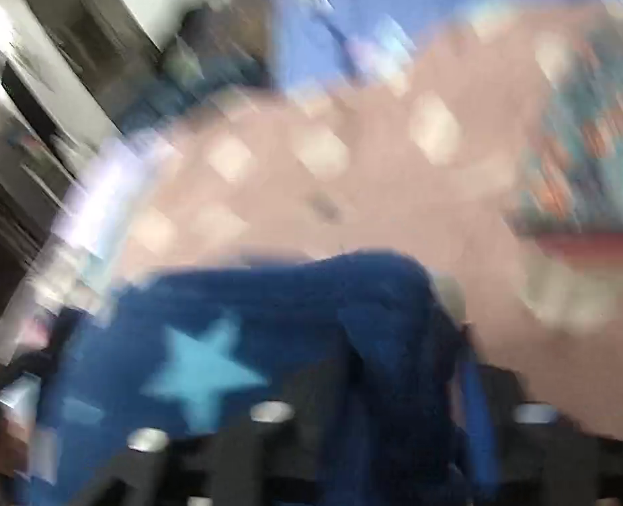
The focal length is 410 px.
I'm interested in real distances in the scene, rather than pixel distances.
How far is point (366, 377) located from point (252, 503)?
56mm

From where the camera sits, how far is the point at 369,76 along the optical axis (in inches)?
24.89

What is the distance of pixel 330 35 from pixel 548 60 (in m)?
0.62

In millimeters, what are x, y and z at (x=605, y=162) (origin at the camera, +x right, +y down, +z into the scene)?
(132, -41, 151)

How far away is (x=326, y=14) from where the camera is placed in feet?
2.85

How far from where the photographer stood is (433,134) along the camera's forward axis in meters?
0.46

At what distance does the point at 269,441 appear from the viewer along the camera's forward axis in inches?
2.94

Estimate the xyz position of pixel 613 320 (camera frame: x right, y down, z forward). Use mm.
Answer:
(131, 32, 145)

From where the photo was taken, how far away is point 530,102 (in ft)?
1.16

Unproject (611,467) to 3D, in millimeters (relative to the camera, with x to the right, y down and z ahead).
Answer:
(55, 44, 57)

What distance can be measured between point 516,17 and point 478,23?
5.9 centimetres

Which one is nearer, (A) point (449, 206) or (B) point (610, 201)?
(B) point (610, 201)

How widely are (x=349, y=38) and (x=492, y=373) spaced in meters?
0.93

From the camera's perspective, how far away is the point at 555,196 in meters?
0.16

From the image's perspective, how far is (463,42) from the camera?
1.497 feet

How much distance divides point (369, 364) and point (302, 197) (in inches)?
17.58

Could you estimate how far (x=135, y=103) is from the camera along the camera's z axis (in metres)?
1.15

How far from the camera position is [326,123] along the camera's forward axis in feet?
2.03

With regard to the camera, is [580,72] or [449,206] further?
[449,206]

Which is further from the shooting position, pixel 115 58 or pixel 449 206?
pixel 115 58

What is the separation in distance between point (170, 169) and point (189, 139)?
0.07 metres

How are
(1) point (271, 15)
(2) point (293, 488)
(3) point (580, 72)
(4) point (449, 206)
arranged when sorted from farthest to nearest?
(1) point (271, 15) → (4) point (449, 206) → (3) point (580, 72) → (2) point (293, 488)

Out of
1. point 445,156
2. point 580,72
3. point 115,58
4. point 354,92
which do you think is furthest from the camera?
point 115,58
